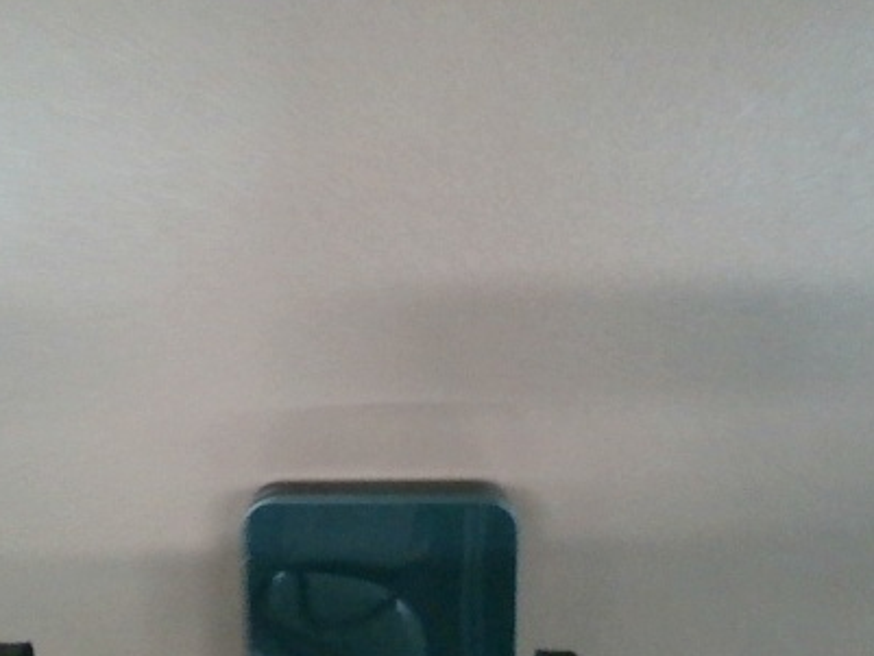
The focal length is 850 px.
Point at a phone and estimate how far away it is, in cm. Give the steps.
Pixel: (384, 633)
Endpoints: (247, 634), (515, 634)
Size in the image = 515 - 247 = 268 px
Physical size ≈ 7.4 cm
Distance = focal length × physical size / size in the image = 850 × 7.4 / 268 = 23.5 cm
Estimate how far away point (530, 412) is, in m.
0.234
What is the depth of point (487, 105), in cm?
22.2
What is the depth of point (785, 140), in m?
0.221
